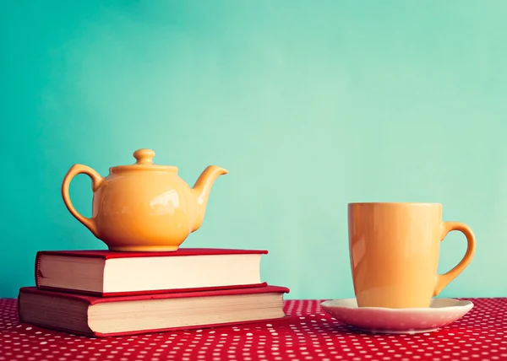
Prompt: Test: the yellow mug on saucer at pixel (400, 253) width greater than 5.8 cm?
Response: yes

Prompt: Bigger object, the saucer at pixel (398, 315) or the red hardcover book at pixel (147, 310)? answer pls
Response: red hardcover book

Prompt: How far is the yellow mug on saucer at pixel (400, 253) from where the picture was taken? In centimeters, please.
Response: 87.3

Prompt: Held next to each other, which is bigger, the stack of book at pixel (147, 291) or the teapot lid at pixel (143, 163)?
Response: stack of book

